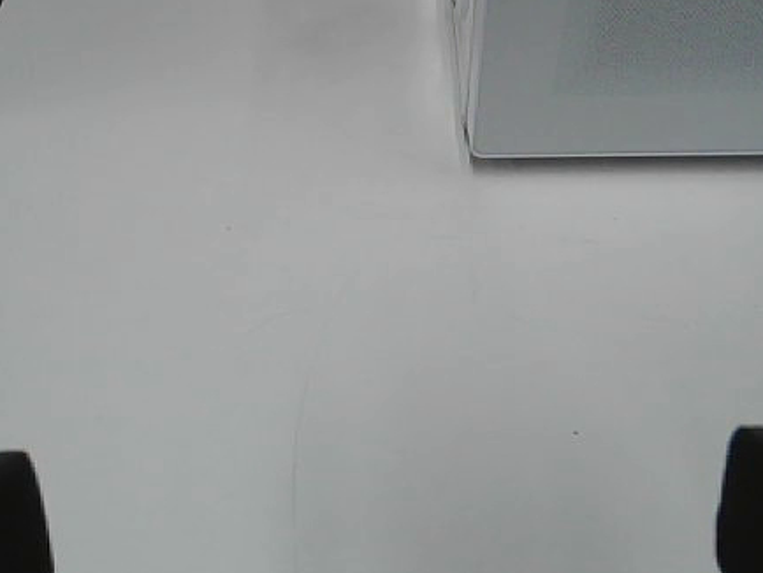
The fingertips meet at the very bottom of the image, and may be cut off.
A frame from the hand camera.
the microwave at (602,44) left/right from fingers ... Right: 12.3 centimetres
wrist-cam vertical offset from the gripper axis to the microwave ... Up: 4.5 centimetres
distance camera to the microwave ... 47.0 centimetres
